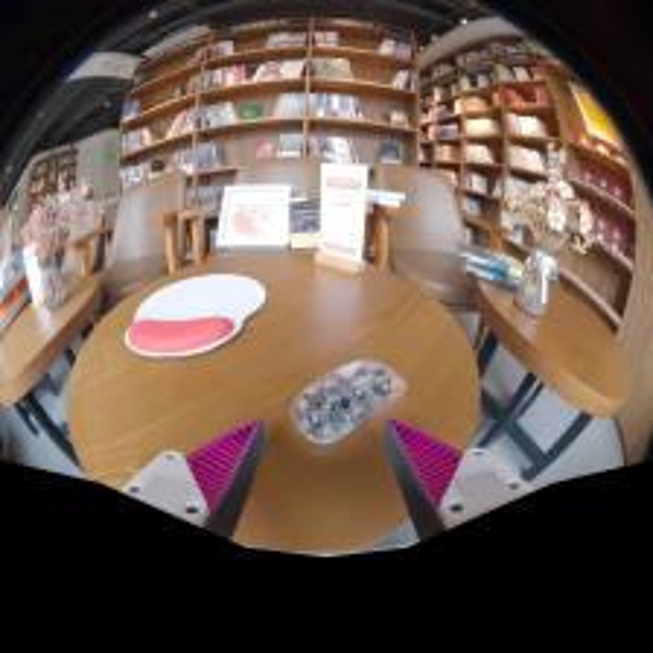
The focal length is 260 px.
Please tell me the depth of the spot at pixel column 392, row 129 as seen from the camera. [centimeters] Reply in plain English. The spot at pixel column 392, row 129 sits 161.5 centimetres from the camera.
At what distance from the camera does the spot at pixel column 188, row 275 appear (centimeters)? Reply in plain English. The spot at pixel column 188, row 275 is at a depth of 48.5 centimetres.
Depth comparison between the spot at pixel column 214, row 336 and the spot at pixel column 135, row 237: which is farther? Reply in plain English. Ranking the spot at pixel column 214, row 336 and the spot at pixel column 135, row 237 by depth, the farther comes out as the spot at pixel column 135, row 237.
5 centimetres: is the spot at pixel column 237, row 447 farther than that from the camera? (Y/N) Y.
